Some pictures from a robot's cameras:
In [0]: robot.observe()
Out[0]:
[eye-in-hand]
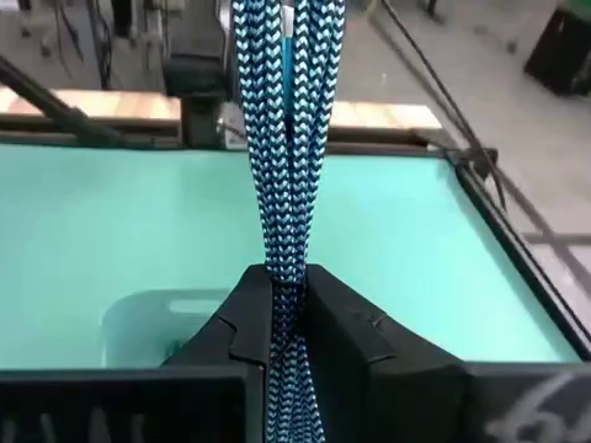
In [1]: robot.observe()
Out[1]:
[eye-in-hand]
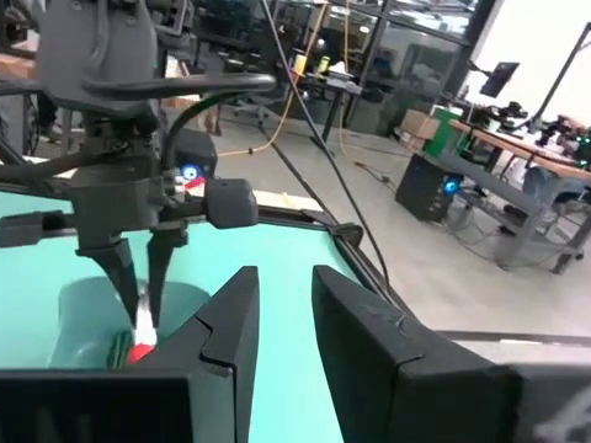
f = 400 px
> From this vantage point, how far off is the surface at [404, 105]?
The surface at [404, 105] appears at a camera distance of 5.14 m.
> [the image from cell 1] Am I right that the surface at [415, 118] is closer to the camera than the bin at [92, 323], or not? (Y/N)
N
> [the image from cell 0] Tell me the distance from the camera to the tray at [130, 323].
The tray at [130, 323] lies at roughly 0.29 m from the camera.
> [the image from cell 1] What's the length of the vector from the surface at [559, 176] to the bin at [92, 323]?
Measured in 3D, the distance from the surface at [559, 176] to the bin at [92, 323] is 3.20 m.
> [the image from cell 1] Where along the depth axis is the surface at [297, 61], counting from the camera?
Along the camera's viewing axis, the surface at [297, 61] is 3.59 m out.
